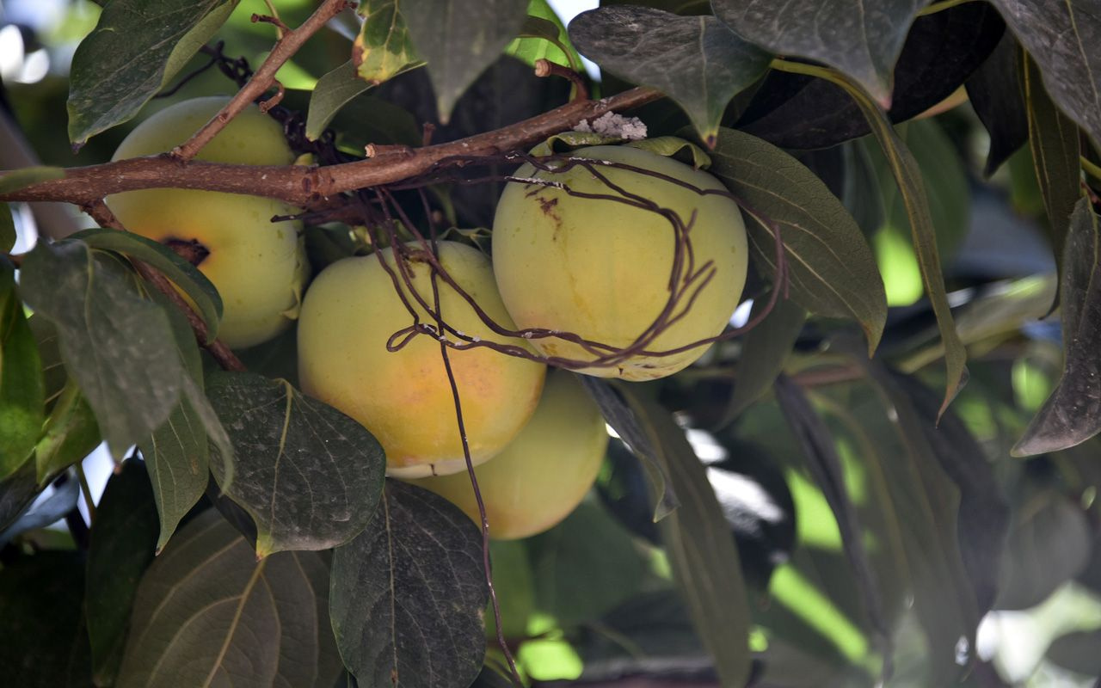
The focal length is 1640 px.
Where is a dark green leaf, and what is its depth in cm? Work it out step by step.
Pixel: (919, 238)
Edge pixels: (857, 86), (962, 386)
Size in the image = sqrt((962 - 857)**2 + (386 - 86)**2) = 318 px
Physical size ~ 8.7 cm
Depth = focal length * physical size / size in the image = 1640 * 8.7 / 318 = 44.9 cm
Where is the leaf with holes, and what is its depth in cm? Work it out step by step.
Pixel: (802, 232)
Edge pixels: (722, 129), (882, 331)
Size in the image = sqrt((882 - 722)**2 + (331 - 129)**2) = 258 px
Physical size ~ 7.3 cm
Depth = focal length * physical size / size in the image = 1640 * 7.3 / 258 = 46.4 cm
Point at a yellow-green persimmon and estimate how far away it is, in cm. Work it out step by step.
Pixel: (617, 259)
Edge pixels: (494, 246), (744, 272)
Size in the image = sqrt((744 - 494)**2 + (272 - 246)**2) = 251 px
Physical size ~ 6.8 cm
Depth = focal length * physical size / size in the image = 1640 * 6.8 / 251 = 44.4 cm
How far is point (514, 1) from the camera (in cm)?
37.7
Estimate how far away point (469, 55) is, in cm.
36.6
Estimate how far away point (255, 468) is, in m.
0.440
